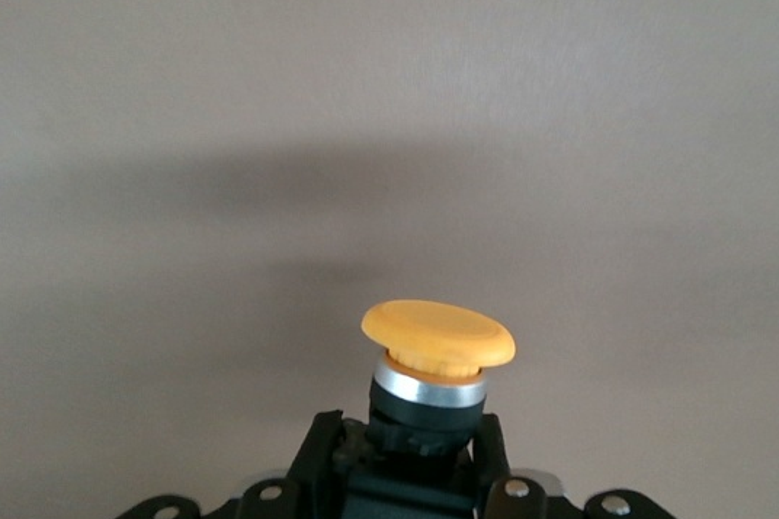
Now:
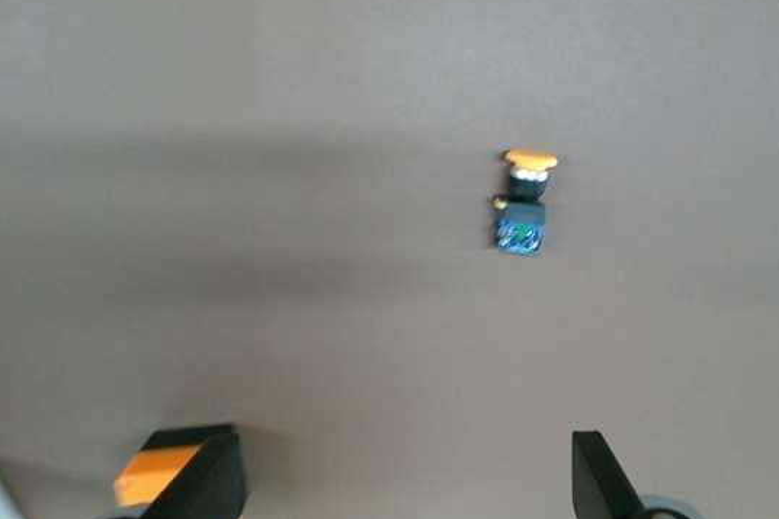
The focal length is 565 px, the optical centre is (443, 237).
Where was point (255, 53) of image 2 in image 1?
[44, 144]
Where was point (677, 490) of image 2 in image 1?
out of view
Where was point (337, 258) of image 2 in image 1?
[231, 443]
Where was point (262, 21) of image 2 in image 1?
[45, 91]
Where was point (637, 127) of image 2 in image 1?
[691, 180]
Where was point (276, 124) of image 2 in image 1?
[99, 251]
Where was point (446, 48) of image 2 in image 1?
[352, 95]
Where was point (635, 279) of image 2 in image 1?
[716, 421]
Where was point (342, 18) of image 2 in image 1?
[173, 69]
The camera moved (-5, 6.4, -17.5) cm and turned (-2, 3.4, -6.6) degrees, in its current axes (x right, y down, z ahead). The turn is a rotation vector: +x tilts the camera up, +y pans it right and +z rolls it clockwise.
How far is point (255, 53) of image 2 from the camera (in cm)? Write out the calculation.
Match in image 1: (44, 144)
Lens distortion: small
With the camera's turn undone = (44, 144) rotated by (2, -3.4, 6.6) degrees = (4, 69)
Disparity in x = 4 − 255 = -251 px
Pixels from centre = 4 − 443 = -439 px
Depth = (focal length × move right − pixels from centre × move ahead) ÷ disparity = (565 × (-5) − (-439) × (-17.5)) ÷ (-251) = (-2825 − 7682.5) ÷ (-251) = -10507.5 ÷ (-251) = 41.9 cm
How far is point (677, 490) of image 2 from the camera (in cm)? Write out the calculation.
Match in image 1: out of view, so can't triangulate
Depth by eye ≈ 52.9 cm
